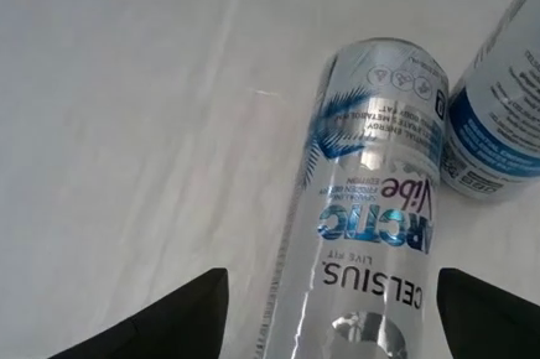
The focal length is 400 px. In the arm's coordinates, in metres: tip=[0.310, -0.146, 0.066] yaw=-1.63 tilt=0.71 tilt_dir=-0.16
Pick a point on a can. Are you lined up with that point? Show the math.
Can: at (337, 341)
Spot straight below the gripper: (322, 293)
Offset right in the picture ≈ 0.004 m
Offset up in the picture ≈ -0.015 m
Picture right, in the arm's axes = (cos(yaw), sin(yaw)) = (cos(-1.63), sin(-1.63)) = (-0.059, -0.998)
Picture up, in the arm's axes = (-sin(yaw), cos(yaw)) = (0.998, -0.059)
Move = offset right × picture right + offset up × picture up = 0.004 × (-0.059, -0.998) + (-0.015) × (0.998, -0.059) = (-0.015, -0.003) m
Target = tip + move = (0.310, -0.146) + (-0.015, -0.003) = (0.295, -0.149) m
Distance to move = √((-0.015)² + (-0.003)²) = 0.015 m
Lined up (within 0.02 m)? 0.015 < 0.02, so yes
